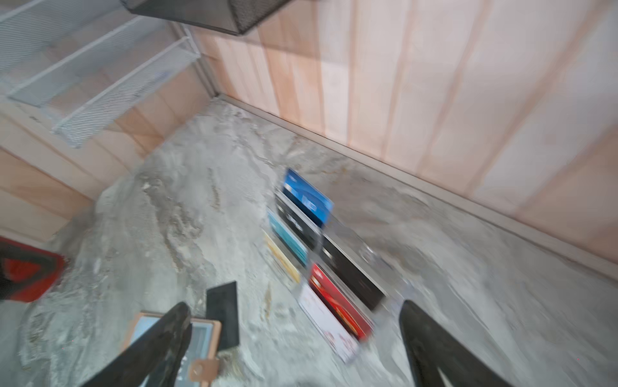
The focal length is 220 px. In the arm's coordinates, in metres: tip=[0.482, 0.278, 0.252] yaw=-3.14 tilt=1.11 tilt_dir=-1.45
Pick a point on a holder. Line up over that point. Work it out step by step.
Holder: pixel (208, 330)
Spot straight below the gripper: (331, 341)
Offset right in the image ≈ -0.177 m
Offset up in the image ≈ 0.016 m
Image right, in the arm's axes = (cos(yaw), sin(yaw)) = (cos(-3.14), sin(-3.14)) = (-1.000, -0.002)
Image up, in the arm's axes = (-sin(yaw), cos(yaw)) = (0.002, -1.000)
Move = offset right × image right + offset up × image up = -0.177 × (-1.000, -0.002) + 0.016 × (0.002, -1.000) = (0.177, -0.016) m
Goal = tip + move = (0.482, 0.278) + (0.177, -0.016) = (0.659, 0.262) m
Distance to move = √(0.177² + (-0.016)²) = 0.178 m
Lined up already (within 0.02 m)? 0.178 ≥ 0.02, so no
